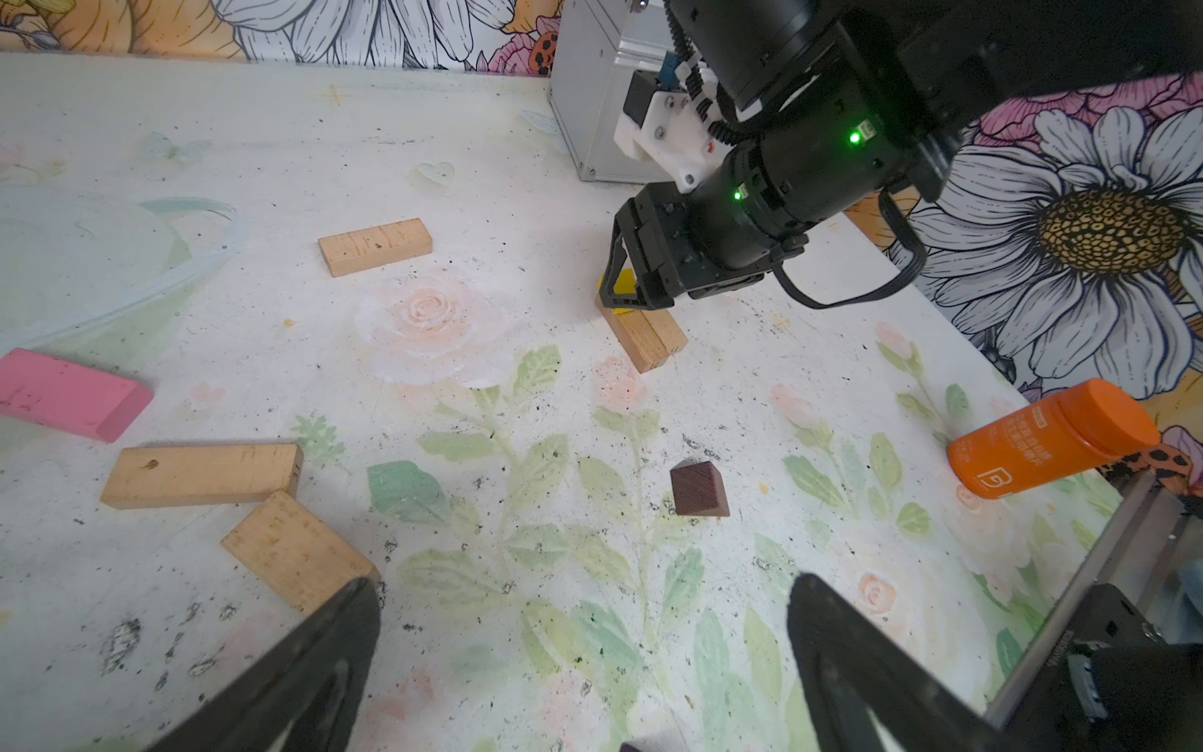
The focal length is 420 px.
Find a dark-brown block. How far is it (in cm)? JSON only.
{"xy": [699, 487], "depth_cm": 28.2}
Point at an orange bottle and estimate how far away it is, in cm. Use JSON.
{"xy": [1042, 439], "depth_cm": 31.8}
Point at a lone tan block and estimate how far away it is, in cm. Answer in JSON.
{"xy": [376, 246], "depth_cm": 31.6}
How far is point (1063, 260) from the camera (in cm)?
47.1
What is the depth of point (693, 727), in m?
0.22
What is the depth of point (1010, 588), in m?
0.33
